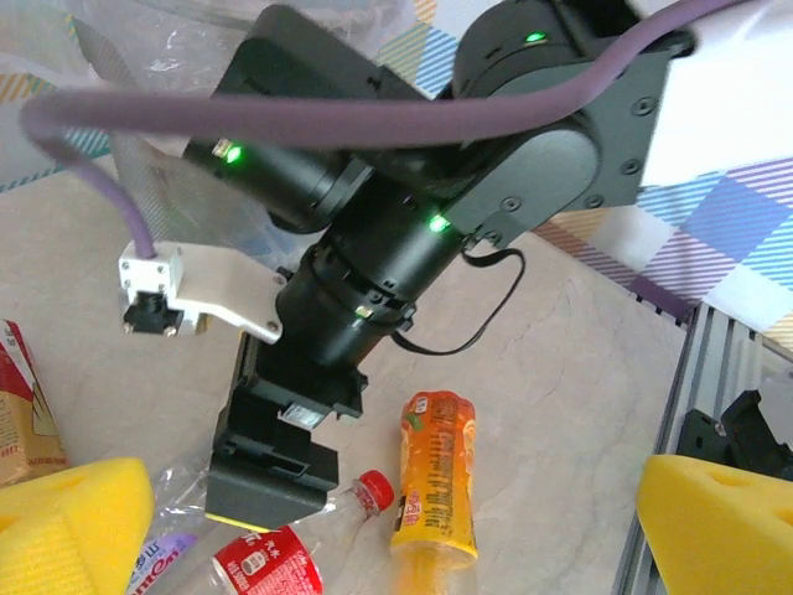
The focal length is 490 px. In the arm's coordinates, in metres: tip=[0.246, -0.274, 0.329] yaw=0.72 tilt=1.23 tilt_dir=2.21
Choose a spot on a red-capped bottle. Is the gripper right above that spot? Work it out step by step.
Red-capped bottle: pixel (267, 569)
Where the gripper would land: below the picture
Gap right in the picture ≈ -0.019 m
Gap up in the picture ≈ 0.046 m
Picture right, in the arm's axes = (cos(yaw), sin(yaw)) = (cos(0.72), sin(0.72)) = (0.752, 0.659)
Picture up, in the arm's axes = (-sin(yaw), cos(yaw)) = (-0.659, 0.752)
Move = gap right * picture right + gap up * picture up = -0.019 * (0.752, 0.659) + 0.046 * (-0.659, 0.752) = (-0.045, 0.022) m
New position = tip + move = (0.246, -0.274) + (-0.045, 0.022) = (0.201, -0.252) m
Distance to move = sqrt((-0.045)^2 + 0.022^2) = 0.050 m
Lined up (within 0.02 m)? 0.050 >= 0.02, so no
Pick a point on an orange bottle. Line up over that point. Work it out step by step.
Orange bottle: pixel (436, 476)
Where the gripper would land: below the picture
Gap right in the picture ≈ 0.093 m
Gap up in the picture ≈ 0.115 m
Picture right, in the arm's axes = (cos(yaw), sin(yaw)) = (cos(0.72), sin(0.72)) = (0.752, 0.659)
Picture up, in the arm's axes = (-sin(yaw), cos(yaw)) = (-0.659, 0.752)
Move = gap right * picture right + gap up * picture up = 0.093 * (0.752, 0.659) + 0.115 * (-0.659, 0.752) = (-0.006, 0.148) m
New position = tip + move = (0.246, -0.274) + (-0.006, 0.148) = (0.240, -0.126) m
Distance to move = sqrt((-0.006)^2 + 0.148^2) = 0.148 m
Lined up before the move (within 0.02 m)? 0.148 >= 0.02, so no
